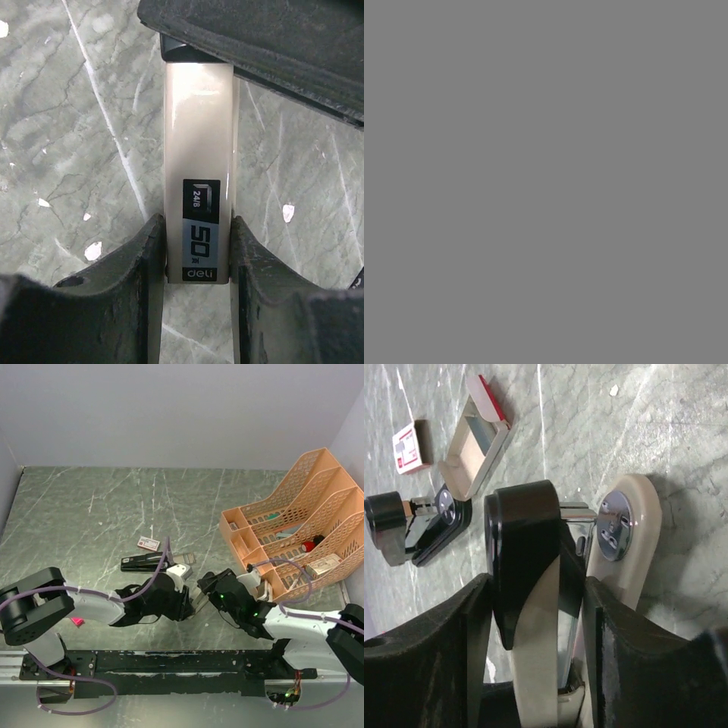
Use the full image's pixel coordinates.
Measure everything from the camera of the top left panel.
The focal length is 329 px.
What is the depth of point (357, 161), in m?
0.213
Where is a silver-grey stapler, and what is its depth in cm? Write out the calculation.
Position in the image: (201, 136)
Opposite edges: (163, 159), (233, 158)
Apparent size = √((233 − 163)² + (159 − 158)²) = 70 px
Actual size ≈ 2.5 cm
Depth = focal length × actual size ÷ apparent size = 329 × 2.5 ÷ 70 = 11.8 cm
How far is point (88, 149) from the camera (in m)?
0.139
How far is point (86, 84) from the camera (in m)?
0.138
